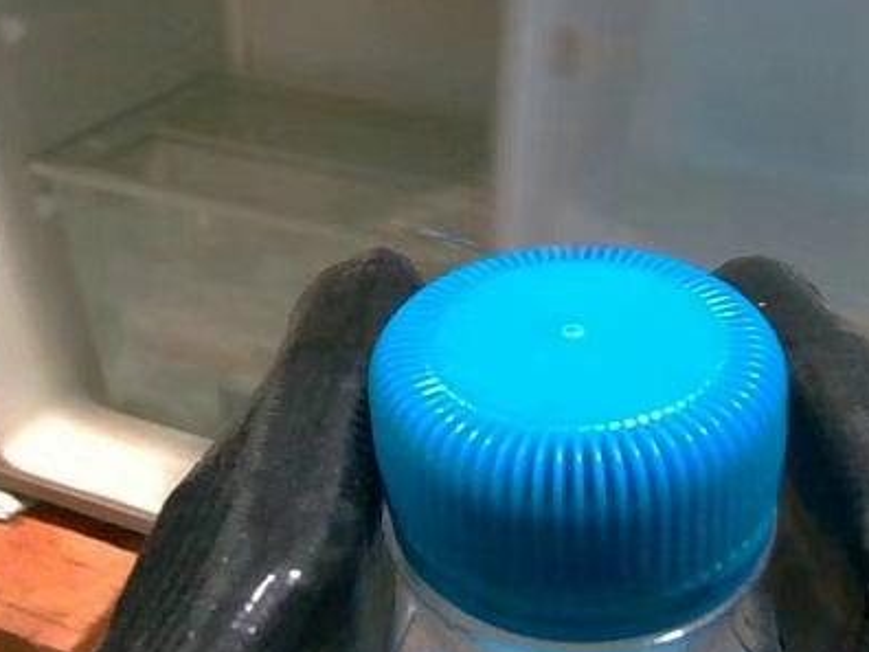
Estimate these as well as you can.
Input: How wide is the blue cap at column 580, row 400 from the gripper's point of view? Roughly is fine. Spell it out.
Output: thirty millimetres
